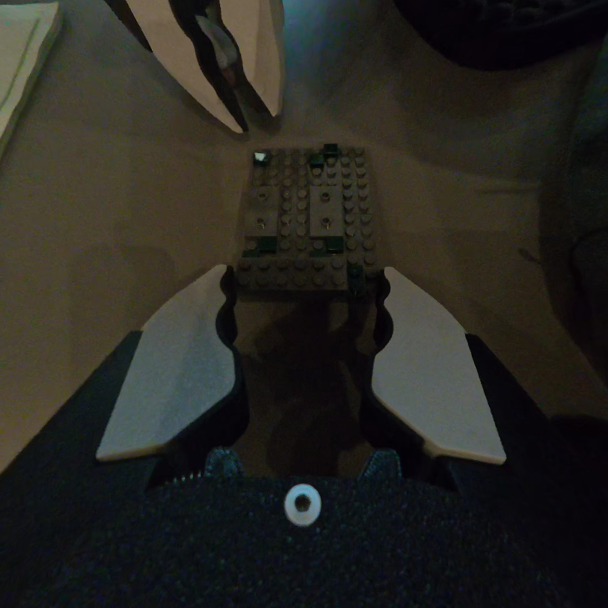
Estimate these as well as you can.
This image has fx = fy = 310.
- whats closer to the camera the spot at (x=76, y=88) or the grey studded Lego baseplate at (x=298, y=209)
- The grey studded Lego baseplate at (x=298, y=209)
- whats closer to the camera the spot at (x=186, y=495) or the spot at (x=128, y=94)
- The spot at (x=186, y=495)
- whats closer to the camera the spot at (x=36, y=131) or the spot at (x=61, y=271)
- The spot at (x=61, y=271)
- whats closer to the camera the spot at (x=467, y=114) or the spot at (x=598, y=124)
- The spot at (x=598, y=124)
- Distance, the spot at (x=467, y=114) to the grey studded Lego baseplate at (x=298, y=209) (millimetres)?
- About 130 millimeters
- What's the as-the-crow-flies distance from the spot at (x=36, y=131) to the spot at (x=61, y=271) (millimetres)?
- About 101 millimeters
